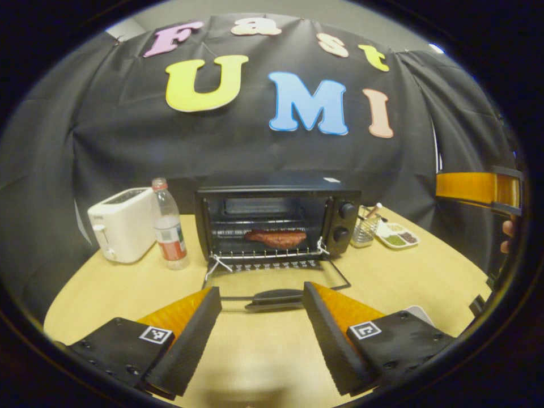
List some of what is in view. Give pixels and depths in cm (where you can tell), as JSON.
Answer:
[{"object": "black electric oven", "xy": [277, 218], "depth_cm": 61.6}, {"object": "white toaster", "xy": [122, 224], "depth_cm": 32.0}, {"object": "wooden table", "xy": [119, 289], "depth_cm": 26.0}, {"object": "wire basket", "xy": [365, 229]}, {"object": "plastic bottle", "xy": [169, 226], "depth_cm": 33.8}]

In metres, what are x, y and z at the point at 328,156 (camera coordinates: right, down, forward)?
(0.250, -0.234, 0.744)

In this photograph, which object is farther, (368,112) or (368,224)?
(368,112)

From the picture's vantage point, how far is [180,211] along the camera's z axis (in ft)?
2.30

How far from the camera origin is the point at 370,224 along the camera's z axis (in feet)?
1.54

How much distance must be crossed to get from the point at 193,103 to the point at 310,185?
581 millimetres

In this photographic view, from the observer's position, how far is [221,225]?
510 millimetres

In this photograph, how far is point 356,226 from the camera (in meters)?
0.49

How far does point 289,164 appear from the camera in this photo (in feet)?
2.40

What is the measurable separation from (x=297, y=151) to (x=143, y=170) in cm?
65.3

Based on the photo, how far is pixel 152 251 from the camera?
439 millimetres

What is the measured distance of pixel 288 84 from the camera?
61.6 cm

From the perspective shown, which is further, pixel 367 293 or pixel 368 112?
pixel 368 112

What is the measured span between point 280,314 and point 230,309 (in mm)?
92

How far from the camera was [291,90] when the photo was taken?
2.058 feet

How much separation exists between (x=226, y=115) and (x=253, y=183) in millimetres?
418

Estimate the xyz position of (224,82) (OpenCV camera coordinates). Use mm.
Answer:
(-178, -564, 560)

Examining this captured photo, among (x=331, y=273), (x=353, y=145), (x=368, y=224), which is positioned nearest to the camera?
(x=331, y=273)
